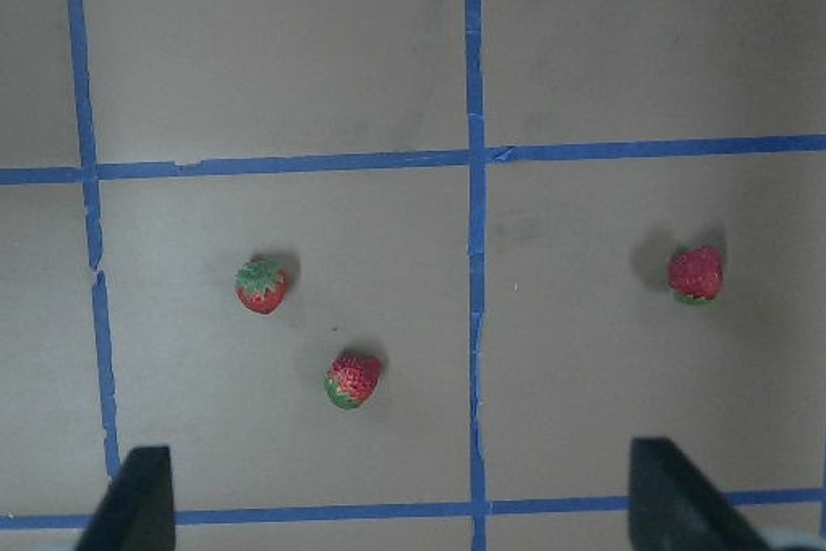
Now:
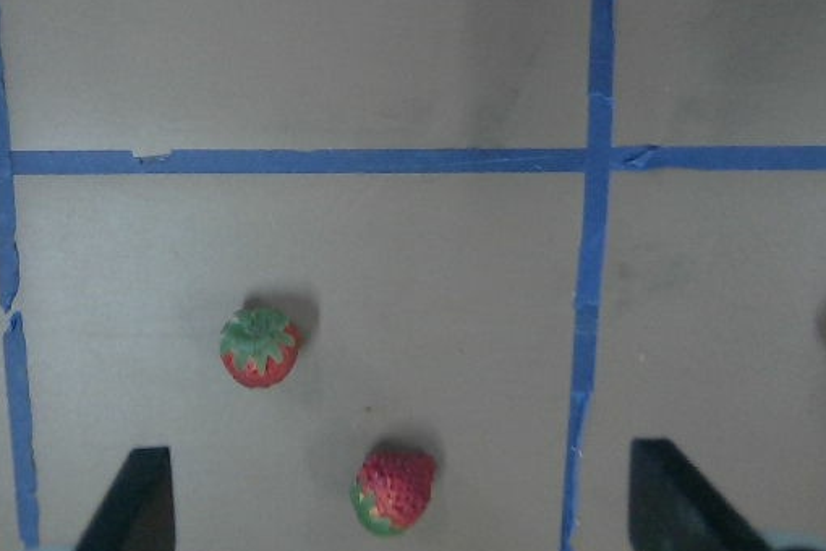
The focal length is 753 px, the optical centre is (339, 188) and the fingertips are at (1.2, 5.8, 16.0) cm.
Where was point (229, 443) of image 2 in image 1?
[243, 354]
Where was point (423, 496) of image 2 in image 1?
[372, 384]
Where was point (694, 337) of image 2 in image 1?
[549, 273]
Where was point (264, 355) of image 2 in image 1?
[264, 287]
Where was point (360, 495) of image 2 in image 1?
[329, 381]
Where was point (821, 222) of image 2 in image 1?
[627, 193]
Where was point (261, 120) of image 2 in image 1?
[257, 139]
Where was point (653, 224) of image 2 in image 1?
[516, 197]
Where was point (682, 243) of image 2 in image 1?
[536, 209]
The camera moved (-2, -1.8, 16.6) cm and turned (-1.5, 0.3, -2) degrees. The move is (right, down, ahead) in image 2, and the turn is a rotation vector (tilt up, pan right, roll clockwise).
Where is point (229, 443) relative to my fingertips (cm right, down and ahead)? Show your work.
In image 1: (243, 354)
Lens distortion: small
With the camera's turn undone = (243, 354) rotated by (1.5, -0.3, 2) degrees = (234, 330)
Disparity in y = 330 - 443 = -113 px
Pixels from centre = 330 - 188 = 142 px
Depth = (focal length · move down - pixels from centre · move ahead) / disparity = (753 · (-1.8) - 142 · 16.6) / (-113) = (-1355.4 - 2357.2) / (-113) = -3712.6 / (-113) = 32.9 cm
Right of the camera = (x - centre x) · depth / focal length = (229 - 339) · 32.9 / 753 = -4.8 cm
Down from the camera = (y - centre y) · depth / focal length = (443 - 188) · 32.9 / 753 = 11.1 cm
From the fingertips = (right, down, depth) - fingertips = (-4.8, 11.1, 32.9) - (1.2, 5.8, 16.0) = (-6.0, 5.3, 16.9) cm
Would the fingertips close on that exact spot? no
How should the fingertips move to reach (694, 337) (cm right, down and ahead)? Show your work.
In image 1: (549, 273)
Lens distortion: small
With the camera's turn undone = (549, 273) rotated by (1.5, -0.3, 2) degrees = (541, 260)
Disparity in x = 541 - 694 = -153 px
Pixels from centre = 541 - 339 = 202 px
Depth = (focal length · move right - pixels from centre · move ahead) / disparity = (753 · (-2) - 202 · 16.6) / (-153) = (-1506 - 3353.2) / (-153) = -4859.2 / (-153) = 31.8 cm
Right of the camera = (x - centre x) · depth / focal length = (694 - 339) · 31.8 / 753 = 15.0 cm
Down from the camera = (y - centre y) · depth / focal length = (337 - 188) · 31.8 / 753 = 6.3 cm
From the fingertips = (right, down, depth) - fingertips = (15.0, 6.3, 31.8) - (1.2, 5.8, 16.0) = (13.8, 0.5, 15.8) cm
Would the fingertips close on that exact spot? no
